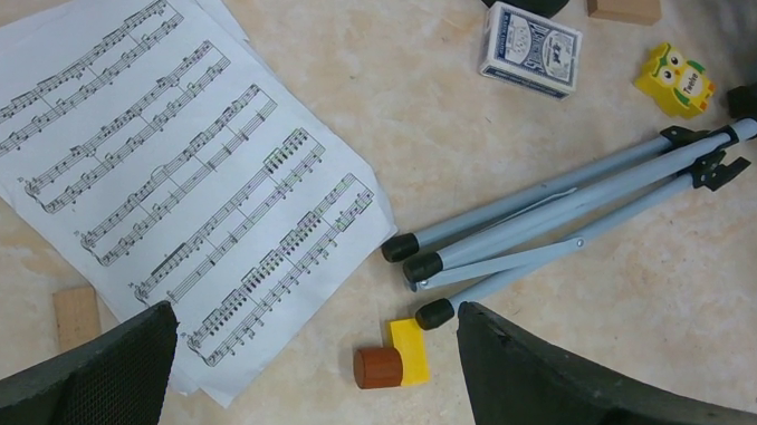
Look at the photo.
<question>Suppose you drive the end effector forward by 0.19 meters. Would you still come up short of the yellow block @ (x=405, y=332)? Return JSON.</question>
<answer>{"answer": false}</answer>
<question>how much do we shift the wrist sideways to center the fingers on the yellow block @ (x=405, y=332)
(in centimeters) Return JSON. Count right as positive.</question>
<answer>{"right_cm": 6.8}</answer>
